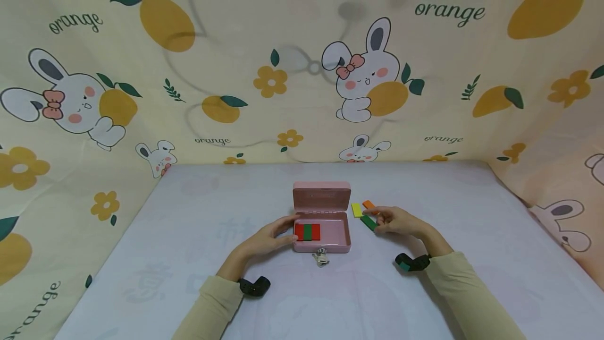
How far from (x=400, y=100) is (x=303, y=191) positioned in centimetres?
30.5

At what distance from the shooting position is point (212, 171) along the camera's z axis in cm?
70.8

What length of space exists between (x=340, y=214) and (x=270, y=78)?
36.9 cm

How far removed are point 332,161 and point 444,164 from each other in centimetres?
34.1

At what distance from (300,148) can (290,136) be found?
0.062 metres

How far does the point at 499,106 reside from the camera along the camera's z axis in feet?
1.693

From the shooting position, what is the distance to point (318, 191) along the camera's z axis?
509mm

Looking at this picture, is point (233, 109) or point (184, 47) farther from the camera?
point (233, 109)

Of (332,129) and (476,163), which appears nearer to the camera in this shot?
(332,129)

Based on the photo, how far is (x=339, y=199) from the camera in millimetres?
527

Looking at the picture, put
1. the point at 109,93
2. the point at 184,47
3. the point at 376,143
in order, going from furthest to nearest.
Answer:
the point at 376,143 → the point at 109,93 → the point at 184,47

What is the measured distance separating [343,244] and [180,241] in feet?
1.245

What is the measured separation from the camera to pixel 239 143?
63.7 centimetres

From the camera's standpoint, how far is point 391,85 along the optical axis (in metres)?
0.464

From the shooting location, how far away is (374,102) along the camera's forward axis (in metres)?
0.499

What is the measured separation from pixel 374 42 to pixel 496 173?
21.86 inches

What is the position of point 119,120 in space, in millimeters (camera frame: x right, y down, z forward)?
(-408, -127, 518)

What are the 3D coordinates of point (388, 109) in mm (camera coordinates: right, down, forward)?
(209, -154, 516)

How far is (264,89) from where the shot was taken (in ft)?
1.558

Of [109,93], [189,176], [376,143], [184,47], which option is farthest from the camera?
[189,176]

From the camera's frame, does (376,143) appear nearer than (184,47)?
No

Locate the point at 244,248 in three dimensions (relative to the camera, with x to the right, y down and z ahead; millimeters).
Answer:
(-101, 167, 434)

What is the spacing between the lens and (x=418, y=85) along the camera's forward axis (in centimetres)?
46.7
